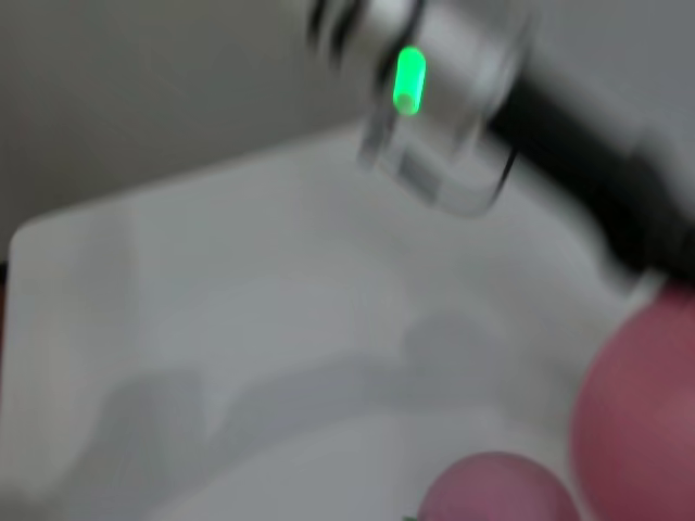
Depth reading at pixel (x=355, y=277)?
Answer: ~23.5 in.
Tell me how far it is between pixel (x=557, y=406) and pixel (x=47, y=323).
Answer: ~17.2 in.
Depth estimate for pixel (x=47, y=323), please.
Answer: ~23.3 in.
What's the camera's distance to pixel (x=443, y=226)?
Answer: ~25.2 in.
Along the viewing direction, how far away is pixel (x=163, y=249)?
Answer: ~25.9 in.
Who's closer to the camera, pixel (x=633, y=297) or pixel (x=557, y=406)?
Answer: Pixel (x=557, y=406).
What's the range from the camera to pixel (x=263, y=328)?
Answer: ~22.0 in.
